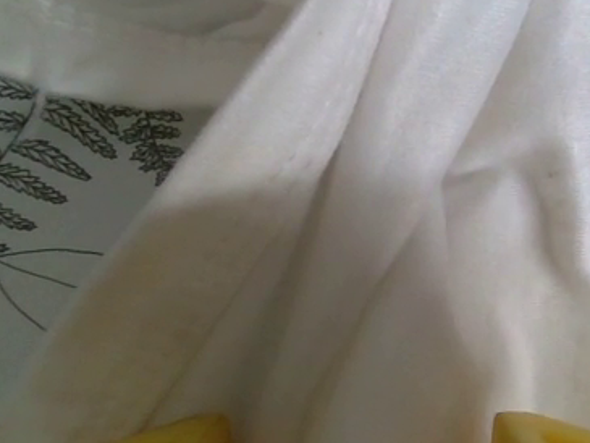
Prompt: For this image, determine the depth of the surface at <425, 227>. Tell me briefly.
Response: The distance from the camera to the surface at <425, 227> is 0.088 m.

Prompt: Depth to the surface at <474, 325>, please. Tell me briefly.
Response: The surface at <474, 325> is at a depth of 0.089 m.

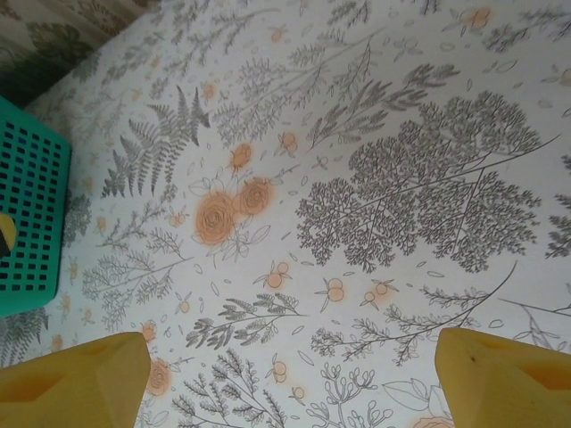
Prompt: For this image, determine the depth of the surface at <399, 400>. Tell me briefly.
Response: The distance from the camera to the surface at <399, 400> is 0.200 m.

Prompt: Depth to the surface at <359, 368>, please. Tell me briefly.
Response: The surface at <359, 368> is at a depth of 0.214 m.

